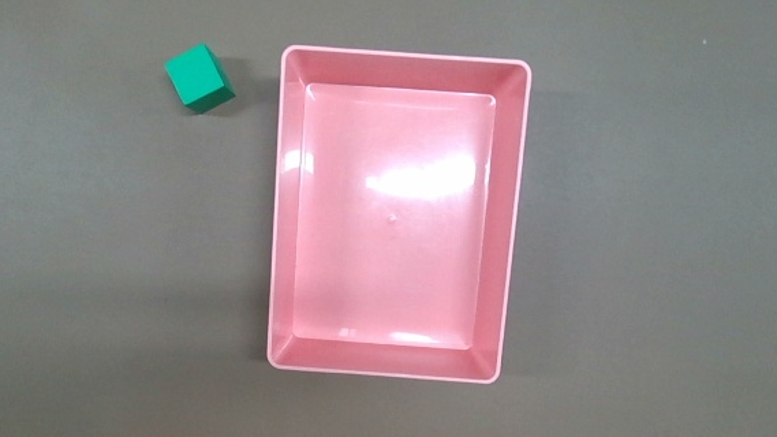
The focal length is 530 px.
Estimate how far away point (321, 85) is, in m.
0.605
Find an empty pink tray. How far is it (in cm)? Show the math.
Pixel: (400, 58)
Edge pixels: (384, 376), (407, 53)
Span in pixels = √((407 - 384)² + (376 - 53)²) = 324 px
True span ≈ 32.6 cm
Distance from the camera = focal length · true span / span in pixels = 530 · 32.6 / 324 = 53.3 cm
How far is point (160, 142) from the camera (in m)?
0.618
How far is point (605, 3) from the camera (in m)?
0.586
